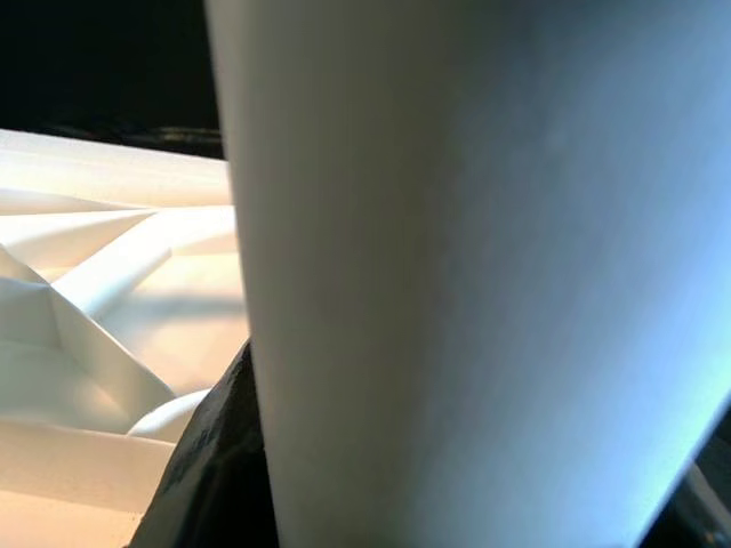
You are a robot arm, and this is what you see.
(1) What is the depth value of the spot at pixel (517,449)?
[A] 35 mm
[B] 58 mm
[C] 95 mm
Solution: [B]
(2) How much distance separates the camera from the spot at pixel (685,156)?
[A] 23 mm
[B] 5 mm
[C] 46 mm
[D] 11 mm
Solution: [C]
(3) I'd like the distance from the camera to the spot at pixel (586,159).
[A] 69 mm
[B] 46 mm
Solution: [B]
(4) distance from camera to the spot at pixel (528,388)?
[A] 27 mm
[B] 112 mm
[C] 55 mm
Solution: [C]
